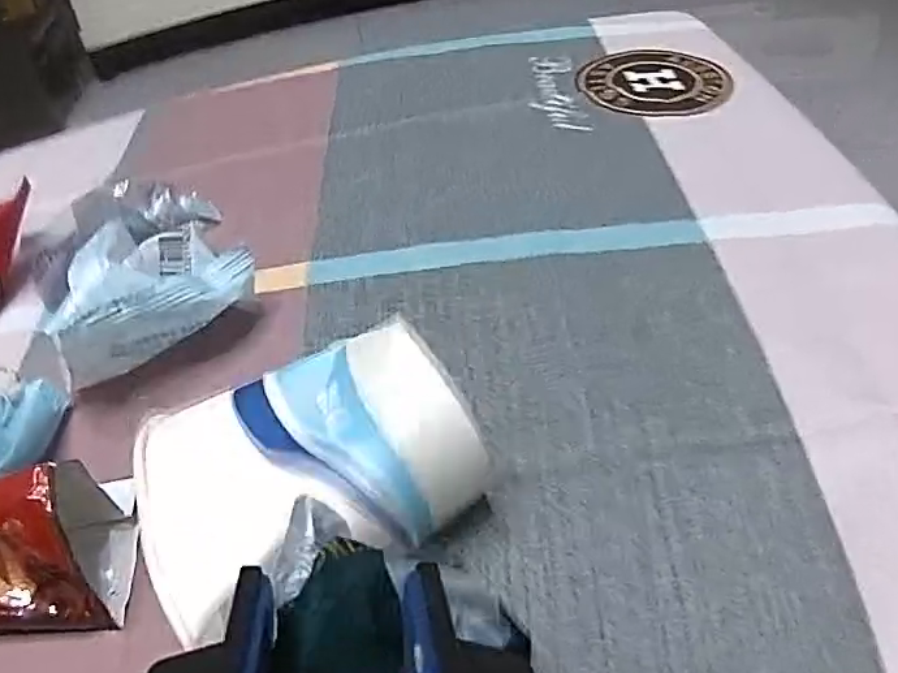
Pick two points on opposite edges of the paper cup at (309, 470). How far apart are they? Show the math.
Physical size ≈ 8.4 cm
Endpoints: (142, 548), (463, 399)
Apparent size = √((463 − 142)² + (548 − 399)²) = 354 px
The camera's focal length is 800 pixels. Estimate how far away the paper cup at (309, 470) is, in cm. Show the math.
Depth = focal length × physical size ÷ apparent size = 800 × 8.4 ÷ 354 = 19.0 cm
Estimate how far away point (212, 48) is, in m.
1.74
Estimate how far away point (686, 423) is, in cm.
22.4
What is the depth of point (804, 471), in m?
0.20
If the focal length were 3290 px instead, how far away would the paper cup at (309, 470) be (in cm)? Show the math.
Depth = focal length × physical size ÷ apparent size = 3290 × 8.4 ÷ 354 = 78.1 cm
